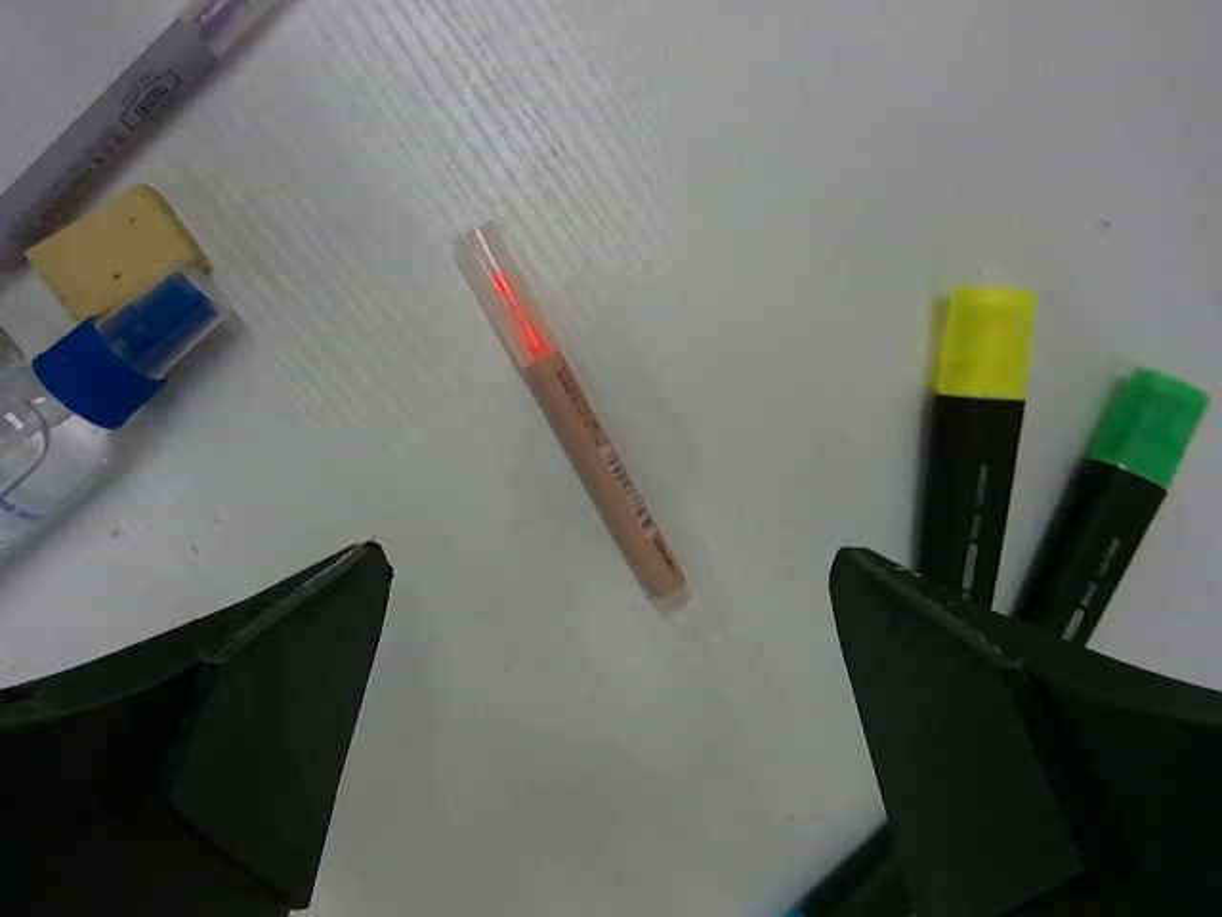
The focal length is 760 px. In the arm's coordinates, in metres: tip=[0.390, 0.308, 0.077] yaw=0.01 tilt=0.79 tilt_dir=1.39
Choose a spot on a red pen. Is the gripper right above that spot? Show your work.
Red pen: pixel (573, 411)
Where the gripper would land: (564, 509)
Error right in the image ≈ 0.002 m
Error up in the image ≈ 0.028 m
Image right, in the arm's axes = (cos(yaw), sin(yaw)) = (cos(0.01), sin(0.01)) = (1.000, 0.010)
Image up, in the arm's axes = (-sin(yaw), cos(yaw)) = (-0.010, 1.000)
Move = error right · image right + error up · image up = 0.002 · (1.000, 0.010) + 0.028 · (-0.010, 1.000) = (0.002, 0.028) m
Goal = tip + move = (0.390, 0.308) + (0.002, 0.028) = (0.392, 0.336) m
Length of the move = √(0.002² + 0.028²) = 0.028 m
Lined up (within 0.02 m)? 0.028 ≥ 0.02, so no
